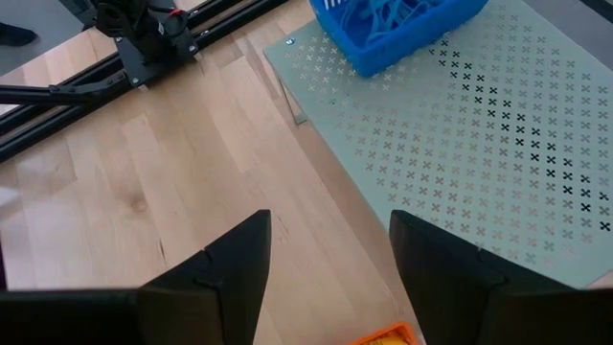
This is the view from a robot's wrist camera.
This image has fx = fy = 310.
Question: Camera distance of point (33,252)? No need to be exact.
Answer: It's roughly 0.46 m from the lens.

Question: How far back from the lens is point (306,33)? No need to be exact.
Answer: I'd say 0.33 m.

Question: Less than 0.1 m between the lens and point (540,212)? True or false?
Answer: false

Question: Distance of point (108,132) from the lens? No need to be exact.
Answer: Around 0.51 m.

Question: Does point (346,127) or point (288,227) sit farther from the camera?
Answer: Farther: point (288,227)

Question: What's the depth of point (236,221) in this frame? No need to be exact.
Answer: Close to 0.42 m.

